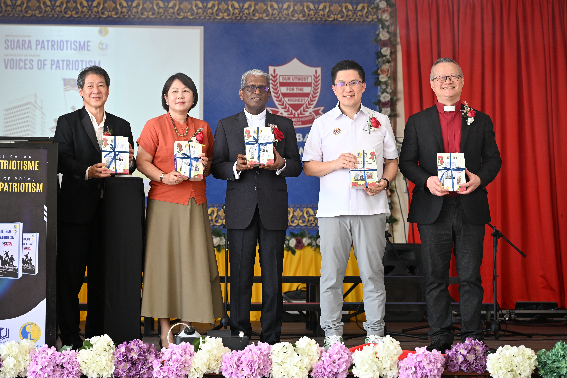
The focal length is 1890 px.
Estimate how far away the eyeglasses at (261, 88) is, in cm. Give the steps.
Opposite edges: (244, 88), (269, 89)
Real size ≈ 14.4 cm
Apparent size = sqrt((269 - 244)^2 + (89 - 88)^2) = 25 px
Depth = focal length * real size / apparent size = 1890 * 14.4 / 25 = 1088.6 cm
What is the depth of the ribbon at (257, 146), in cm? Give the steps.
Opposite edges: (258, 126), (258, 165)
Real size ≈ 21.8 cm
Apparent size = 165 - 126 = 39 px
Depth = focal length * real size / apparent size = 1890 * 21.8 / 39 = 1056.5 cm
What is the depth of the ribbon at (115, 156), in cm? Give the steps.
Opposite edges: (115, 139), (115, 174)
Real size ≈ 19.4 cm
Apparent size = 174 - 139 = 35 px
Depth = focal length * real size / apparent size = 1890 * 19.4 / 35 = 1047.6 cm
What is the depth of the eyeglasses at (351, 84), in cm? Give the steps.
Opposite edges: (333, 84), (362, 81)
Real size ≈ 16.6 cm
Apparent size = sqrt((362 - 333)^2 + (84 - 81)^2) = 29 px
Depth = focal length * real size / apparent size = 1890 * 16.6 / 29 = 1081.9 cm
